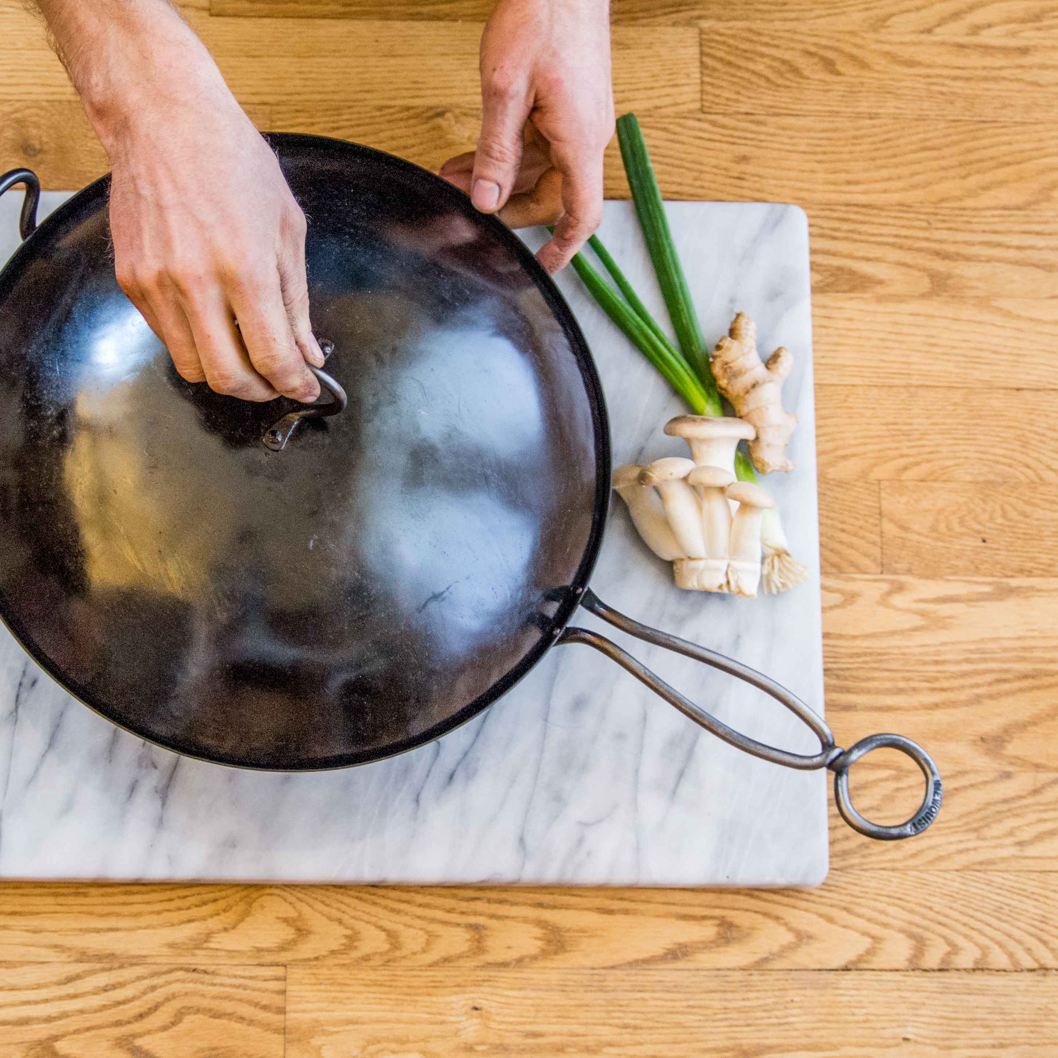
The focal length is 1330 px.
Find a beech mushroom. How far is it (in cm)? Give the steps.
Pixel: (746, 536)
Edges: (743, 595), (749, 482)
Size in pixels = √((749 - 743)² + (595 - 482)²) = 113 px
Real size ≈ 6.6 cm
Distance from the camera = focal length · real size / size in pixels = 1330 · 6.6 / 113 = 77.7 cm
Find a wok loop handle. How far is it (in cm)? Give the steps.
Pixel: (750, 744)
Edges: (582, 604), (934, 814)
Size in pixels = √((934 - 582)² + (814 - 604)²) = 410 px
Real size ≈ 21.1 cm
Distance from the camera = focal length · real size / size in pixels = 1330 · 21.1 / 410 = 68.4 cm
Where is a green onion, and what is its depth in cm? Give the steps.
Pixel: (665, 254)
Edges: (623, 116), (714, 413)
Size in pixels = √((714 - 623)² + (413 - 116)²) = 311 px
Real size ≈ 19.2 cm
Distance from the camera = focal length · real size / size in pixels = 1330 · 19.2 / 311 = 82.1 cm
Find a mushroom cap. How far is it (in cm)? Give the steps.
Pixel: (709, 427)
Edges: (664, 424), (756, 431)
Size in pixels = √((756 - 664)² + (431 - 424)²) = 92 px
Real size ≈ 5.3 cm
Distance from the camera = focal length · real size / size in pixels = 1330 · 5.3 / 92 = 76.6 cm
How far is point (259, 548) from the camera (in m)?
0.603
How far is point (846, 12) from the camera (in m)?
0.921
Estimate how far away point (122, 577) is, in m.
0.616
